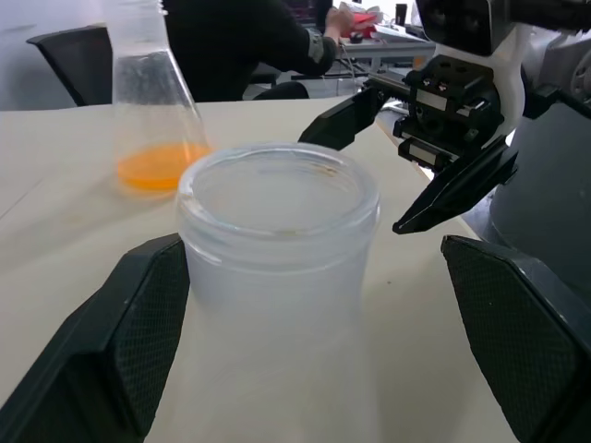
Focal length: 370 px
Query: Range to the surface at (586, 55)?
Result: 21 centimetres
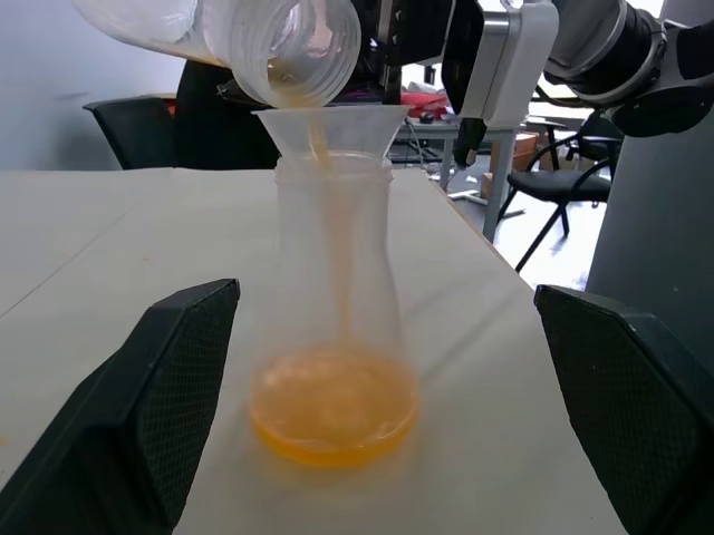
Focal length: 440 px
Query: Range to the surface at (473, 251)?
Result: 45 centimetres
